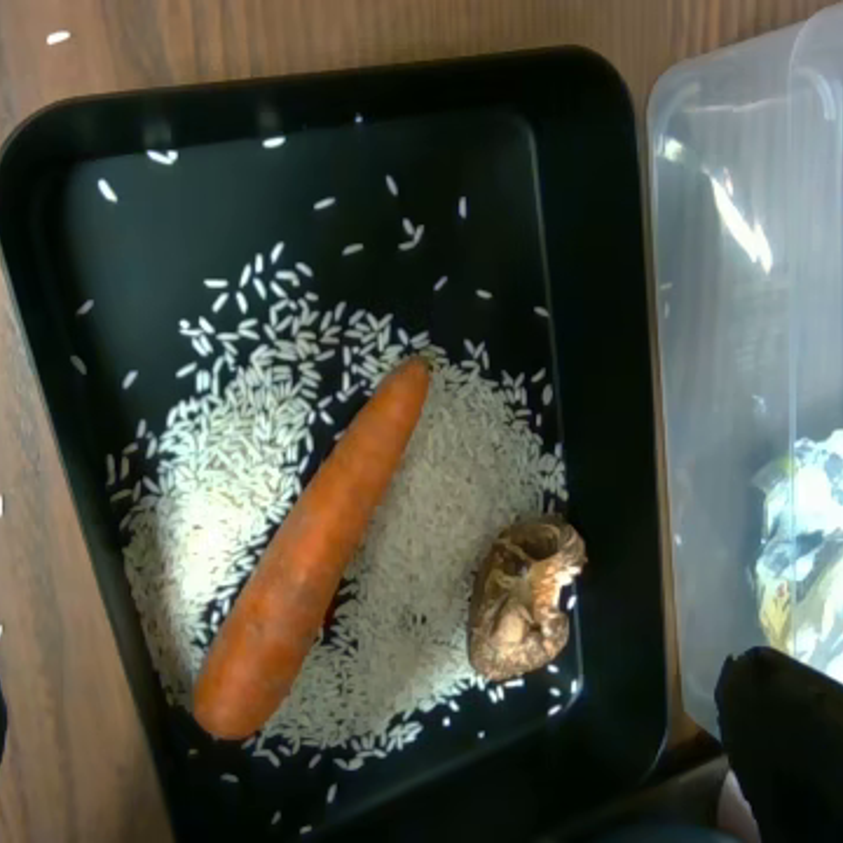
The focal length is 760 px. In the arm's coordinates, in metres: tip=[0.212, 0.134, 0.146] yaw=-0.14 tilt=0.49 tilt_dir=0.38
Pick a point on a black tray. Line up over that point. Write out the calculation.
Black tray: pixel (502, 129)
Going straight down, the gripper lands at: (147, 434)
Offset right in the image: about 0.122 m
Offset up in the image: about 0.096 m
Image right, in the arm's axes = (cos(yaw), sin(yaw)) = (cos(-0.14), sin(-0.14)) = (0.990, -0.140)
Image up, in the arm's axes = (-sin(yaw), cos(yaw)) = (0.140, 0.990)
Move = offset right * image right + offset up * image up = 0.122 * (0.990, -0.140) + 0.096 * (0.140, 0.990) = (0.134, 0.078) m
New position = tip + move = (0.212, 0.134) + (0.134, 0.078) = (0.346, 0.212) m
Length of the move = sqrt(0.134^2 + 0.078^2) = 0.155 m
Already lined up (within 0.02 m)? 0.155 >= 0.02, so no
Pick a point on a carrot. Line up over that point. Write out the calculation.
Carrot: pixel (268, 635)
Going straight down, the gripper lands at: (147, 434)
Offset right in the image: about 0.030 m
Offset up in the image: about -0.061 m
Image right, in the arm's axes = (cos(yaw), sin(yaw)) = (cos(-0.14), sin(-0.14)) = (0.990, -0.140)
Image up, in the arm's axes = (-sin(yaw), cos(yaw)) = (0.140, 0.990)
Move = offset right * image right + offset up * image up = 0.030 * (0.990, -0.140) + (-0.061) * (0.140, 0.990) = (0.021, -0.065) m
New position = tip + move = (0.212, 0.134) + (0.021, -0.065) = (0.233, 0.069) m
Length of the move = sqrt(0.021^2 + (-0.065)^2) = 0.068 m
Already lined up (within 0.02 m)? 0.068 >= 0.02, so no
